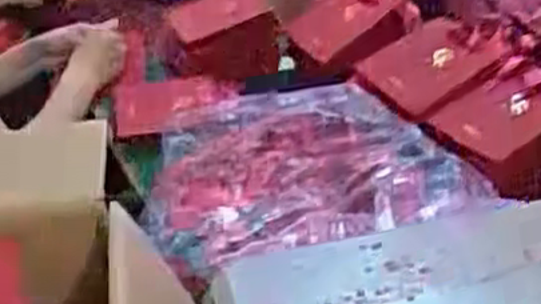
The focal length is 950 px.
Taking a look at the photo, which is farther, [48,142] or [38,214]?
[48,142]

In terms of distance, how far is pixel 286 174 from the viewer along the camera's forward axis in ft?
3.577

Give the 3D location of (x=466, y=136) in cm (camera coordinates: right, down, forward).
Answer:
(22.5, -1.8, 107.9)

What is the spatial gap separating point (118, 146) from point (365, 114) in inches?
11.89

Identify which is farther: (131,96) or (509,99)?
(131,96)

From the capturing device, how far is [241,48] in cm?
139.5

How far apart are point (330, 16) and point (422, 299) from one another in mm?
834

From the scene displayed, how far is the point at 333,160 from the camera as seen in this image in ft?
3.641

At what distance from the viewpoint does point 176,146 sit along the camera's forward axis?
3.540 ft

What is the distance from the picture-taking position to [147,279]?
0.903m

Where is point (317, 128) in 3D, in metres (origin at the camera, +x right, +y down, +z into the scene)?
(0.056, -0.028, 1.132)

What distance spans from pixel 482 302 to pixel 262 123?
0.594 meters

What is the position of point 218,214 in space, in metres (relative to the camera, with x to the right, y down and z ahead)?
(-0.058, 0.069, 1.055)

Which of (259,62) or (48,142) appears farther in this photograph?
(259,62)

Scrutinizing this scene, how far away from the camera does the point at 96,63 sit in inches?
57.72

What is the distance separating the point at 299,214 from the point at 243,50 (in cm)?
43.1

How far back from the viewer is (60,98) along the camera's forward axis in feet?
4.788

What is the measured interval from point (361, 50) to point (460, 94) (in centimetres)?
21.1

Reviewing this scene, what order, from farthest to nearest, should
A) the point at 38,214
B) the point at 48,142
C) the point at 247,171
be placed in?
the point at 247,171
the point at 48,142
the point at 38,214

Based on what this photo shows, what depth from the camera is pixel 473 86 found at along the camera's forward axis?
1.095m

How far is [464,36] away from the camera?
4.018ft

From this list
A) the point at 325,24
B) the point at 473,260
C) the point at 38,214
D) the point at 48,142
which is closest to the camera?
the point at 473,260

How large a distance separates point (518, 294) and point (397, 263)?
7.6 centimetres
